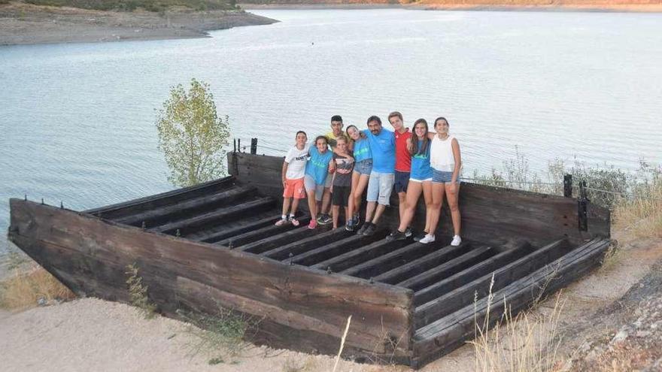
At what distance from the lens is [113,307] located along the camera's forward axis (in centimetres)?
903

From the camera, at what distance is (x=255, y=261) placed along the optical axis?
713 centimetres

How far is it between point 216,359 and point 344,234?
2.85 meters

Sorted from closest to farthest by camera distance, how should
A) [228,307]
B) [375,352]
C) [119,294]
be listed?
[375,352] < [228,307] < [119,294]

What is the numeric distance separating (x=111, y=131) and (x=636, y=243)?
2089cm

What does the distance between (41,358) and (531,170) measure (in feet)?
45.3

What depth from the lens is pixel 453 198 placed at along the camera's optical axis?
8.95 meters

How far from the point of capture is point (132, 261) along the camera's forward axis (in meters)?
8.54

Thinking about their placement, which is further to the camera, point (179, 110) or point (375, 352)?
point (179, 110)

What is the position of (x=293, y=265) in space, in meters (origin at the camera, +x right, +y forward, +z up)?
(-0.31, 6.84, -0.66)

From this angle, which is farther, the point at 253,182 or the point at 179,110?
the point at 179,110

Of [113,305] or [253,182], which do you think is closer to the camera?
[113,305]

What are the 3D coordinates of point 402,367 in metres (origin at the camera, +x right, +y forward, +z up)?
(0.54, 6.25, -1.39)

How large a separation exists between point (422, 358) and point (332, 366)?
82cm

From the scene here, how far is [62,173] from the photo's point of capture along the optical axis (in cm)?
2125

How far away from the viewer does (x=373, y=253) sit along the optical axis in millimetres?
8844

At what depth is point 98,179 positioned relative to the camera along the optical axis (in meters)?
20.7

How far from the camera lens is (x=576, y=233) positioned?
854cm

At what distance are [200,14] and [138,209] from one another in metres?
66.5

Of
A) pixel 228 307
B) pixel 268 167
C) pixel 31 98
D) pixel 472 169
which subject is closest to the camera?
pixel 228 307

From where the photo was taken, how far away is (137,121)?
28422 millimetres

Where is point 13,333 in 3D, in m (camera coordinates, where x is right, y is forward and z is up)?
(-3.57, 9.25, -1.66)

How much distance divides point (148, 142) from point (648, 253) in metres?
18.9
